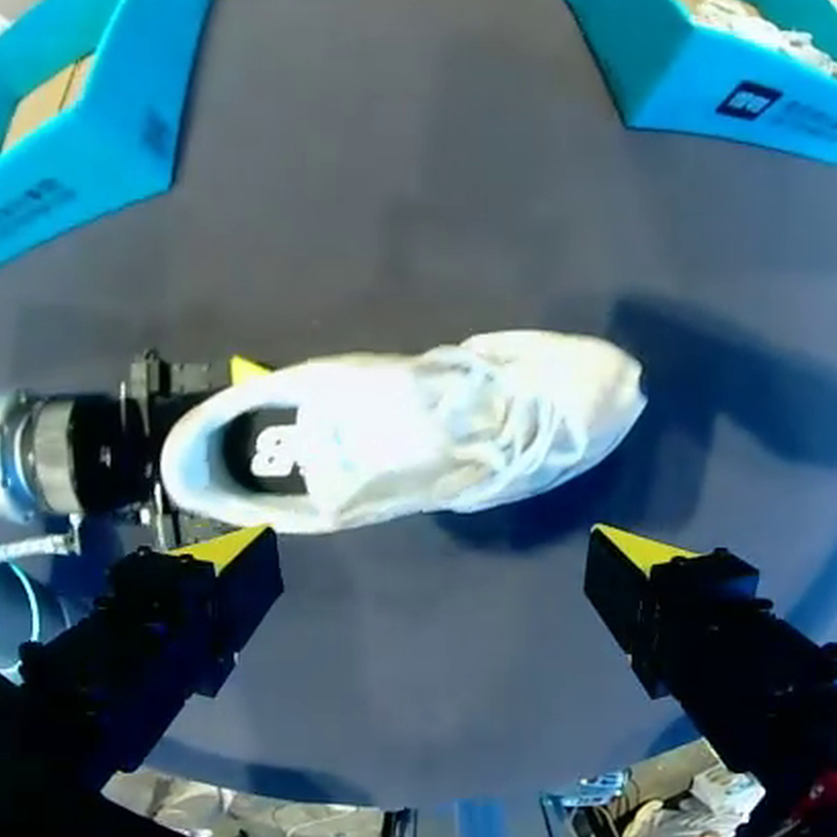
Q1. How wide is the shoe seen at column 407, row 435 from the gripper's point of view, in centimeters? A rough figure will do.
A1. 8

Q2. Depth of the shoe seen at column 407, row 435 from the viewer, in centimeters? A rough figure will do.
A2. 21

